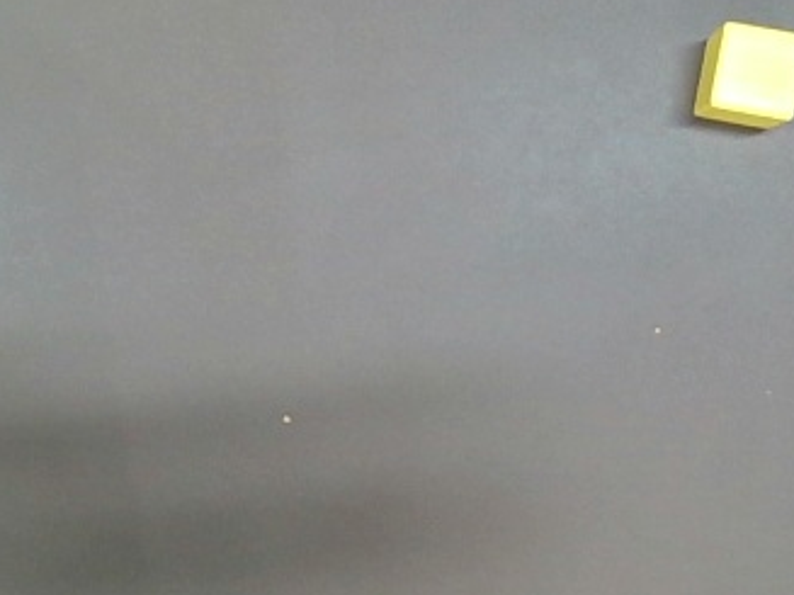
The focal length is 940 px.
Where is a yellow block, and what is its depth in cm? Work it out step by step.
Pixel: (749, 83)
Edge pixels: (741, 125), (761, 27)
Size in the image = sqrt((761 - 741)^2 + (125 - 27)^2) = 100 px
Actual size: about 5.4 cm
Distance from the camera = focal length * actual size / size in the image = 940 * 5.4 / 100 = 50.8 cm
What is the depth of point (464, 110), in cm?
58.4
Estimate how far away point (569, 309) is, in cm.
59.6
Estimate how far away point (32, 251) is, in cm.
60.4
